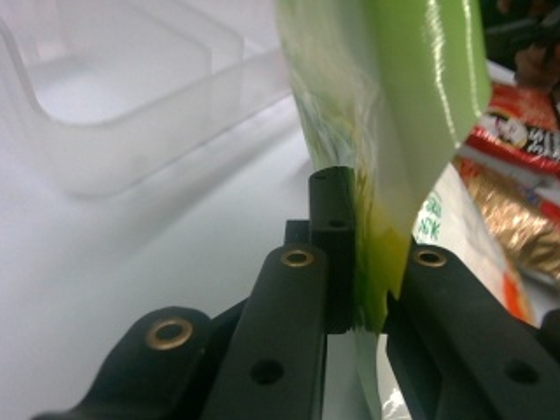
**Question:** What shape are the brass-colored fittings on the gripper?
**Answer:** Round, like rings

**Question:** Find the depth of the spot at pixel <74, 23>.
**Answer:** ~0.253 m

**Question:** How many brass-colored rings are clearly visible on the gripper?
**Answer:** Three brass-colored rings are clearly visible.

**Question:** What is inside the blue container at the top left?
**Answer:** It's clear or whitish, and looks empty

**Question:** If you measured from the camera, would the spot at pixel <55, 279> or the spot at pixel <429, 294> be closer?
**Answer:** The spot at pixel <429, 294>

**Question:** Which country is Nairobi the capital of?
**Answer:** Kenya

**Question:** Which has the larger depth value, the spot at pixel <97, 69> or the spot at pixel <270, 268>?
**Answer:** The spot at pixel <97, 69>

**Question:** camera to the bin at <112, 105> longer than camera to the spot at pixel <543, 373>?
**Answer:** Yep

